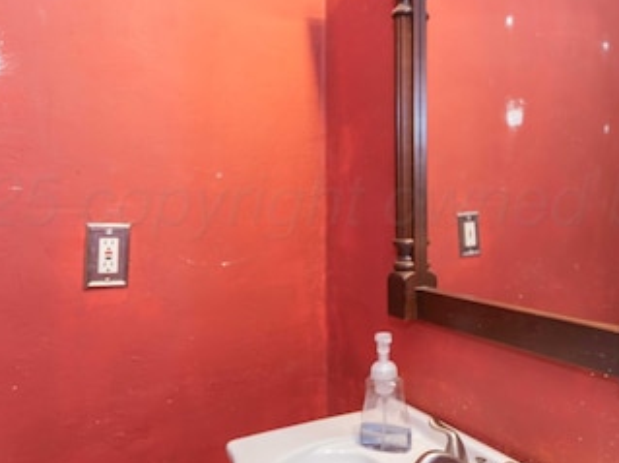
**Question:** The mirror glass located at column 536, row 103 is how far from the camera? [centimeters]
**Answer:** The mirror glass located at column 536, row 103 lies at roughly 88.4cm from the camera.

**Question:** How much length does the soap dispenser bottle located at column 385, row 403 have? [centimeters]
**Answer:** The span of the soap dispenser bottle located at column 385, row 403 along its longest direction is 17.4cm.

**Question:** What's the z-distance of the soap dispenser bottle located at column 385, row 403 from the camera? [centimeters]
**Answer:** The camera is separated from the soap dispenser bottle located at column 385, row 403 by 95.5cm.

